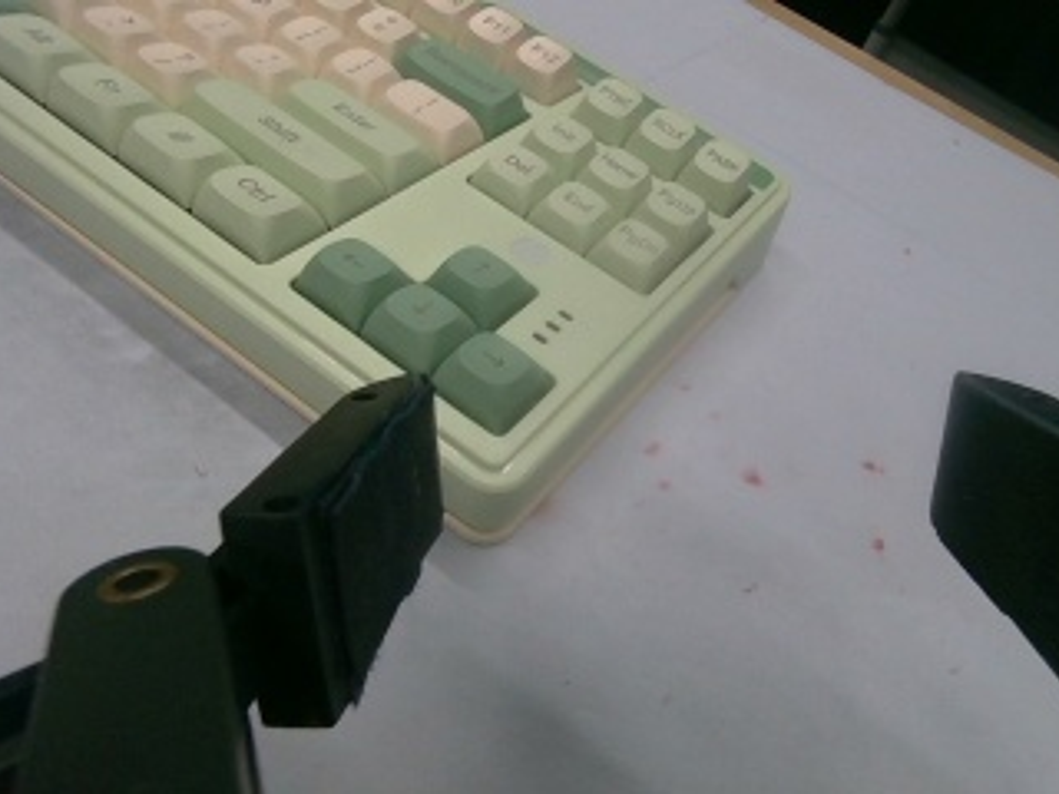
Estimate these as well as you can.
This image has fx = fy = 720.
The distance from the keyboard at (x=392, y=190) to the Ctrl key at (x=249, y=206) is 3.5 centimetres.
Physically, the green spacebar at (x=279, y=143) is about 5.1 centimetres in length.
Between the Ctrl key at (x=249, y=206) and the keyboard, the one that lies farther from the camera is the keyboard.
